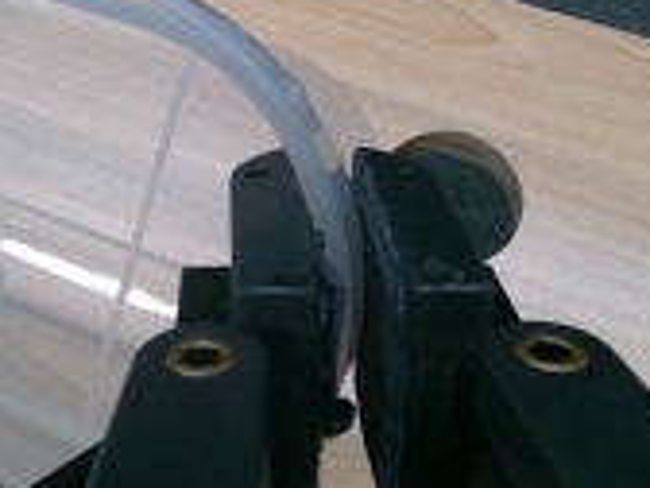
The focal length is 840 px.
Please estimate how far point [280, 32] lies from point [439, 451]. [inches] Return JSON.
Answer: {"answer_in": 10.0}
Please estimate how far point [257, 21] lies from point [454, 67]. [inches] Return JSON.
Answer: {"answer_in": 3.0}
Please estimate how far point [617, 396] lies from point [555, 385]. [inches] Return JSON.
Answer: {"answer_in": 0.2}
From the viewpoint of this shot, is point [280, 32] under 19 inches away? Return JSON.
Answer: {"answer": true}
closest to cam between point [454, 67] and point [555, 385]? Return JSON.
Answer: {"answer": "point [555, 385]"}
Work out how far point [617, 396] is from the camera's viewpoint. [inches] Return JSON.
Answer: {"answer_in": 2.7}
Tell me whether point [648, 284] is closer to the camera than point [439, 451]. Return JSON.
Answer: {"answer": false}
